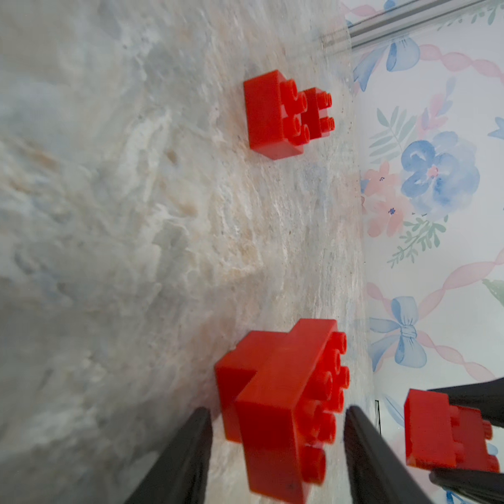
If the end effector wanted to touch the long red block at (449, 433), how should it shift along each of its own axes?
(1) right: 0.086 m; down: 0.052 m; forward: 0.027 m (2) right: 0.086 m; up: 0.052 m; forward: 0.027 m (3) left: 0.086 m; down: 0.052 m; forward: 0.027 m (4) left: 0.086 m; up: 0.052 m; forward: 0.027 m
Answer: (1)
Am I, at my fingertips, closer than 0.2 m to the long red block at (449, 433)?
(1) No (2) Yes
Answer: (2)
